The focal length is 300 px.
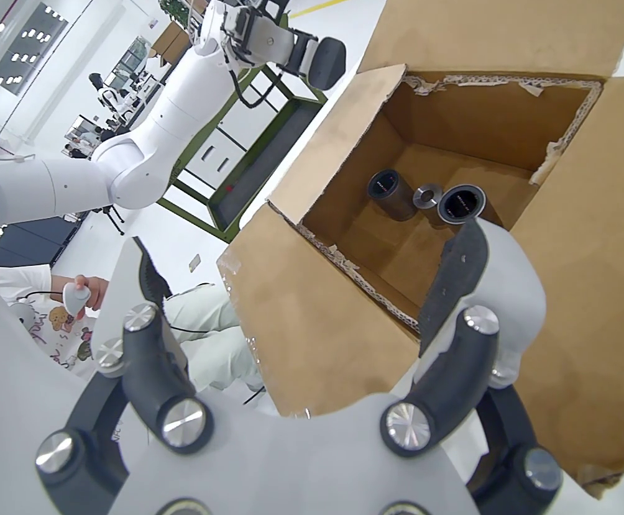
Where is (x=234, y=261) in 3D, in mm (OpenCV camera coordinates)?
(-110, 5, 410)

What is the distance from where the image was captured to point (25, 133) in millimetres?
4706

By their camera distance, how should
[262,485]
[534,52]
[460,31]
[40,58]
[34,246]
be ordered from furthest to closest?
[40,58] → [34,246] → [460,31] → [534,52] → [262,485]

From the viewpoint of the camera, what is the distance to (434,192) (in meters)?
0.374

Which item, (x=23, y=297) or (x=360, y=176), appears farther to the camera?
(x=23, y=297)

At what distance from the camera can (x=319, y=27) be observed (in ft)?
8.406

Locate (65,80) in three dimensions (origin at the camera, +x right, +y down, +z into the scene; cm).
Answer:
(-440.6, -310.6, 461.6)

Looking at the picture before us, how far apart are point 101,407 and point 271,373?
0.216 meters

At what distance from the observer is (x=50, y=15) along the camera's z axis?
4.311 m

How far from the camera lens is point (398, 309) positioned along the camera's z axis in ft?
0.808

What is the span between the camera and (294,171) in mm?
411

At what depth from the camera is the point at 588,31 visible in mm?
187

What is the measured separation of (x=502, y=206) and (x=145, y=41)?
20.872 feet

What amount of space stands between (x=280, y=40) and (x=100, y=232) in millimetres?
4479

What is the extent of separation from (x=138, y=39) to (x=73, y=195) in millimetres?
6064

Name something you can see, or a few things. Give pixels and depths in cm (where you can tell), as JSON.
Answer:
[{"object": "dark cylinder", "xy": [390, 193], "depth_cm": 39.2}, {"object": "small metal ring", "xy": [426, 195]}]

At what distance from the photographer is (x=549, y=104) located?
23.0cm

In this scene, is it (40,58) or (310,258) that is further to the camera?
(40,58)
